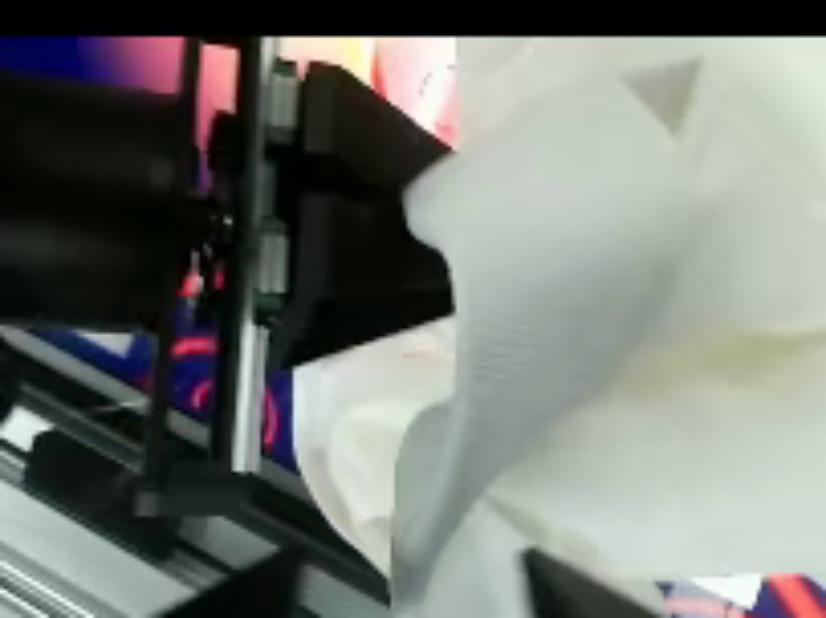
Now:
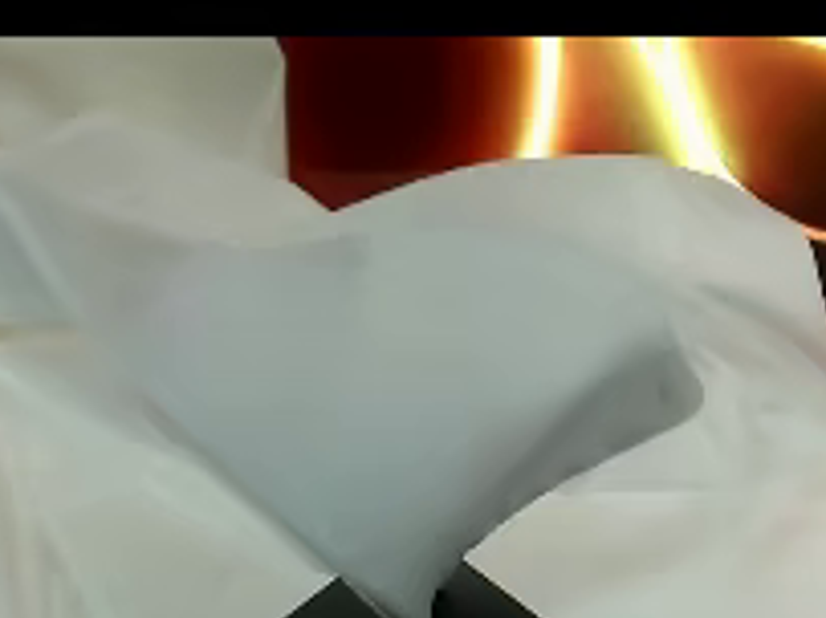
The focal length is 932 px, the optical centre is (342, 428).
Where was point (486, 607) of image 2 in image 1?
on the gripper
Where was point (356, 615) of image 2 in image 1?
on the gripper
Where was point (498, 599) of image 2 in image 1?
on the gripper
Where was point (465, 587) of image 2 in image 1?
on the gripper
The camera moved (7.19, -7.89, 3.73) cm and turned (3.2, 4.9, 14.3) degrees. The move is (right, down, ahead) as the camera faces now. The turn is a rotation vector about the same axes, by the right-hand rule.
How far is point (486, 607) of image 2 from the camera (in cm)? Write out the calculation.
In image 1: it moves with the camera, so can't triangulate
Depth ≈ 14.1 cm
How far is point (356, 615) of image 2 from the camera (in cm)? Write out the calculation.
In image 1: it moves with the camera, so can't triangulate
Depth ≈ 13.9 cm
